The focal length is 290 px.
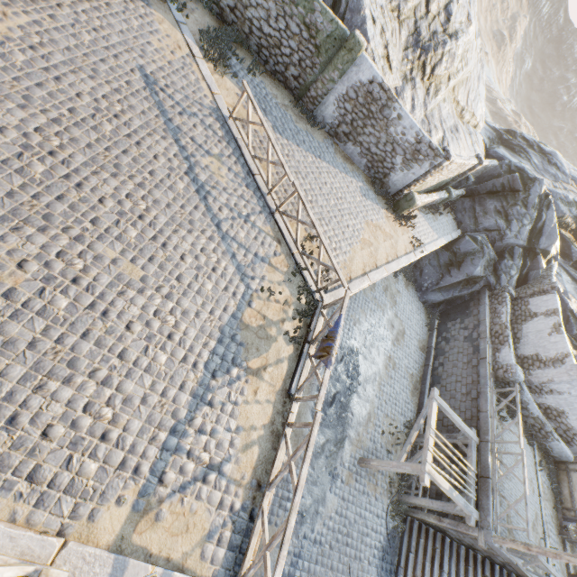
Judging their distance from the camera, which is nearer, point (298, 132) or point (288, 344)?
point (288, 344)

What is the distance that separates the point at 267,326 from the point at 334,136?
1032cm

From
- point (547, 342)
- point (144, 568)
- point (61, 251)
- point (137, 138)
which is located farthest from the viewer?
point (547, 342)

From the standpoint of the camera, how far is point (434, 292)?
19.6 metres

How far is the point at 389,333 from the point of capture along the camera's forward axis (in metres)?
16.5

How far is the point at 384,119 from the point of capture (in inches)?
484

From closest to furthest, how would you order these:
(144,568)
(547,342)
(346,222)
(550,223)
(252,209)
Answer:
(144,568) < (252,209) < (346,222) < (547,342) < (550,223)

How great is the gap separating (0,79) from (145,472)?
323 inches

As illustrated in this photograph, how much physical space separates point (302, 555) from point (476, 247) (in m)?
18.5

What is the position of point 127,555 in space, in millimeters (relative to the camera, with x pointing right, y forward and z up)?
(-2510, 4500, -4170)

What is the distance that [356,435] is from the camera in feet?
40.6

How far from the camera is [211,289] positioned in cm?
700

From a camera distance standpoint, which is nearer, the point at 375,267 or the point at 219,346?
the point at 219,346

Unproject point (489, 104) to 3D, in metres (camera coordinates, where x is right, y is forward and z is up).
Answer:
(48.89, 70.31, 44.93)

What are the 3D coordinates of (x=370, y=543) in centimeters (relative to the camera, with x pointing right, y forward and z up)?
(308, 1089, -961)

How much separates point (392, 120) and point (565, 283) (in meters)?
19.2

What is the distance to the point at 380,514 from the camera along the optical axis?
11.7m

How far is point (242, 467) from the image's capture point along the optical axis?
5973 millimetres

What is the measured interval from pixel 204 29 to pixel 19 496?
14082 millimetres

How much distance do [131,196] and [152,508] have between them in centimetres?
625

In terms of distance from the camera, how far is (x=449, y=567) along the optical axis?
11250 mm

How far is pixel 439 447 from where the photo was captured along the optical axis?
13.3 meters

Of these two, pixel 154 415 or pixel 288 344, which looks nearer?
pixel 154 415
